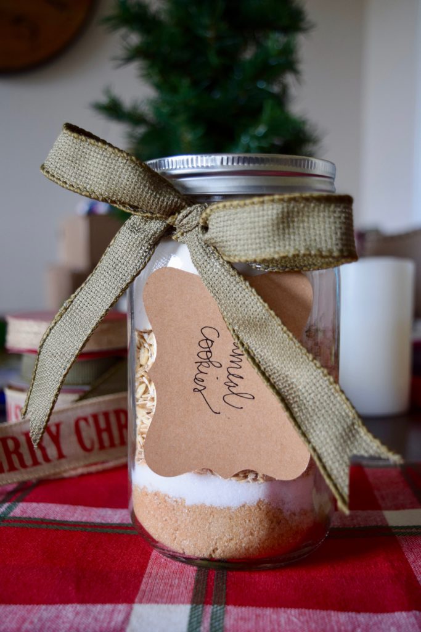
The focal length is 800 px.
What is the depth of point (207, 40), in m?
0.72
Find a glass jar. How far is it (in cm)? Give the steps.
Position in the image: (245, 495)
Edges: (224, 565), (239, 157)
Size in the image = √((239 − 224)² + (565 − 157)²) = 408 px
Physical size ≈ 19.5 cm
Depth = focal length × physical size ÷ size in the image = 800 × 19.5 ÷ 408 = 38.2 cm
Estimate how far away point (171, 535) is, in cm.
38.3
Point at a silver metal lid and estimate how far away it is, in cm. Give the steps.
Position in the image: (246, 174)
Edges: (148, 163), (335, 175)
Size in the image = √((335 − 148)² + (175 − 163)²) = 187 px
Physical size ≈ 8.8 cm
Depth = focal length × physical size ÷ size in the image = 800 × 8.8 ÷ 187 = 37.6 cm
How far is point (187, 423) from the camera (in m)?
0.39
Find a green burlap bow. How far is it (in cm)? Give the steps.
Position in the image: (233, 297)
Edges: (44, 165), (397, 458)
Size in the image = √((397 − 44)² + (458 − 165)²) = 459 px
Physical size ≈ 20.9 cm
Depth = focal length × physical size ÷ size in the image = 800 × 20.9 ÷ 459 = 36.4 cm
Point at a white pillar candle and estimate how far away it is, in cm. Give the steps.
Position in the image: (376, 334)
Edges: (376, 415), (377, 257)
Size in the image = √((377 − 376)² + (415 − 257)²) = 158 px
Physical size ≈ 12.5 cm
Depth = focal length × physical size ÷ size in the image = 800 × 12.5 ÷ 158 = 63.3 cm
